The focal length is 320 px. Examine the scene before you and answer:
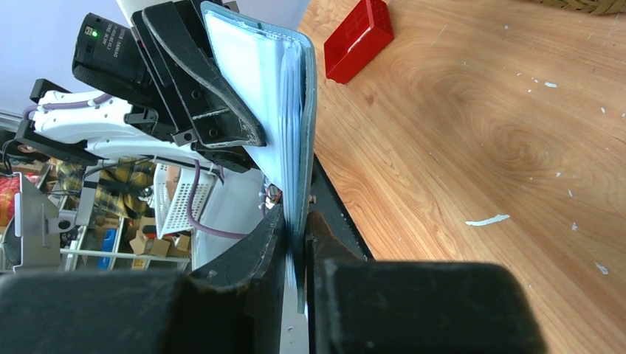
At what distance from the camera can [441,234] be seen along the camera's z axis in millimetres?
271

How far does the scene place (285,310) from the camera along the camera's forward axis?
0.448 metres

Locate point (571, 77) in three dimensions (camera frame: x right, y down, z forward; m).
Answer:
(0.177, -0.066, 0.213)

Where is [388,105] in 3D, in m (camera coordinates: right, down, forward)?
(0.091, -0.080, 0.363)

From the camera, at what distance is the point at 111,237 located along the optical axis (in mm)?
3982

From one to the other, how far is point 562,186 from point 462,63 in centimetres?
14.2

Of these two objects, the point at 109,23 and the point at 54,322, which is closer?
the point at 54,322

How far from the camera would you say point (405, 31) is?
366 millimetres

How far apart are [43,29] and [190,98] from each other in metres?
0.588

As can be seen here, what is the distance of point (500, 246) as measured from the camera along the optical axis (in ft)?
0.745

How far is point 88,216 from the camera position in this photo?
2.619 feet

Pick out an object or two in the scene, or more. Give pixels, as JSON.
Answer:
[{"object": "credit cards", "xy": [290, 110]}]

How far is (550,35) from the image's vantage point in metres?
0.230

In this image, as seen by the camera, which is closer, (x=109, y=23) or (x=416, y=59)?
(x=109, y=23)

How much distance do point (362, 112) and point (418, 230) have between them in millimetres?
176

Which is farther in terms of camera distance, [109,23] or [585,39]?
[109,23]

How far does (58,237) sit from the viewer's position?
0.827 meters

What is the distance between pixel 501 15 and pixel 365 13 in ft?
0.560
